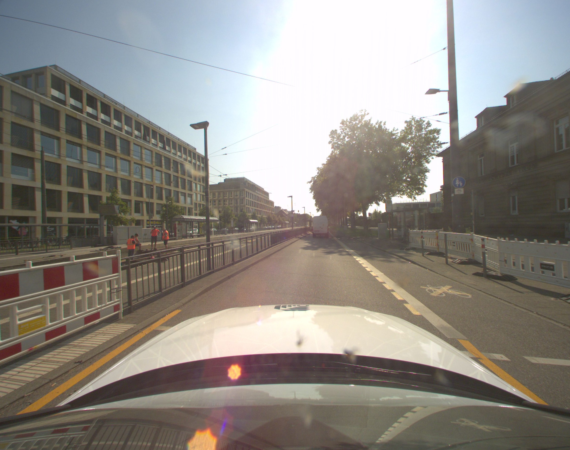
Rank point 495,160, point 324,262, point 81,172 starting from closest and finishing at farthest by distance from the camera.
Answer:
point 324,262 → point 495,160 → point 81,172

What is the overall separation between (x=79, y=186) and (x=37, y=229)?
7993mm

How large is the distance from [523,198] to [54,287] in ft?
80.8

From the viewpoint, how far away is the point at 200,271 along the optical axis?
5.90 m

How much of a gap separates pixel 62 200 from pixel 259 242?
36040 millimetres

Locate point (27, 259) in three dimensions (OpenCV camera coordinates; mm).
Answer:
(-14419, 1946, 11758)

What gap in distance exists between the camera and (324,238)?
24.9m

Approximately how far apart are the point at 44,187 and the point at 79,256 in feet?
85.8

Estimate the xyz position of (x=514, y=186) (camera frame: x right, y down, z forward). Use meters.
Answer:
(17.73, -2.91, 16.80)

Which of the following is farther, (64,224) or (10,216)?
(64,224)

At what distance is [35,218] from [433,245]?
4302cm

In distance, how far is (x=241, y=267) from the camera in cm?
727

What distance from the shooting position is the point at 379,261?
897 centimetres

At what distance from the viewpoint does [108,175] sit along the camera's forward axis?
36692 mm

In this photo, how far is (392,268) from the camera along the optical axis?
24.4 ft

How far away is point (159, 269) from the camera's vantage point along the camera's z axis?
4334 millimetres

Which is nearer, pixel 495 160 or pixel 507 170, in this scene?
pixel 507 170

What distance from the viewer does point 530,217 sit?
15.5 meters

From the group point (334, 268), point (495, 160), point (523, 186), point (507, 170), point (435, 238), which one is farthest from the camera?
point (495, 160)

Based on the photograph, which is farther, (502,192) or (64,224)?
(64,224)

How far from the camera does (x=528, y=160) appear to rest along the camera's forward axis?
1544cm

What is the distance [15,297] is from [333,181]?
27.1 metres

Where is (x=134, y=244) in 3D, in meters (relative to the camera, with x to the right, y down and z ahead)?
(-10.11, 1.34, 13.94)
